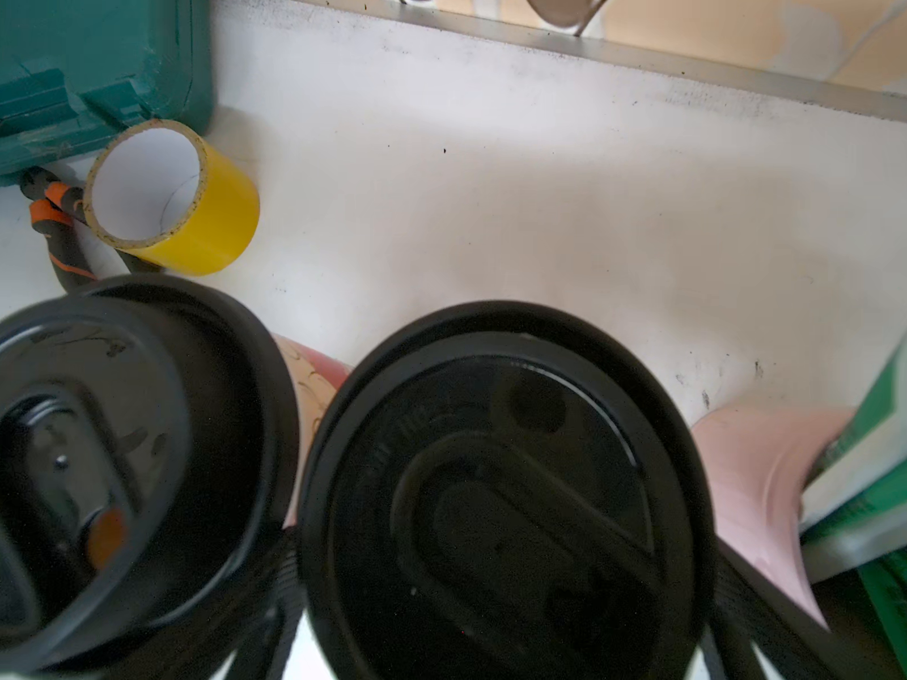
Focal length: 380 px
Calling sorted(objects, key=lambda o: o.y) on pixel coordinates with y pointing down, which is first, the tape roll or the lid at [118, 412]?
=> the tape roll
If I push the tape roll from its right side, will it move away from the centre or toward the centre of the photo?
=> away from the centre
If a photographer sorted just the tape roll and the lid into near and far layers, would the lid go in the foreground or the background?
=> the foreground
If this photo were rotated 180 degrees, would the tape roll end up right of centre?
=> yes
